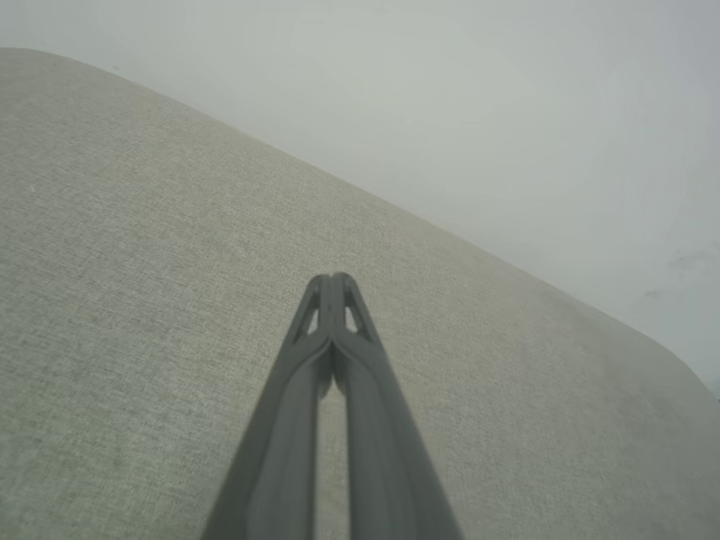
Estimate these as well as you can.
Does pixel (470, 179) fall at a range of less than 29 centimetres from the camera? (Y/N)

N

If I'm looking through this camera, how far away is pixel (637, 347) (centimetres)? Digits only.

52.0

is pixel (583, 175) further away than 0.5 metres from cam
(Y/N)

Y

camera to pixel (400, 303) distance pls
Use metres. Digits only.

0.312

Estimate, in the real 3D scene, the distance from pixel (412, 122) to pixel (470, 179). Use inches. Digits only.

5.9

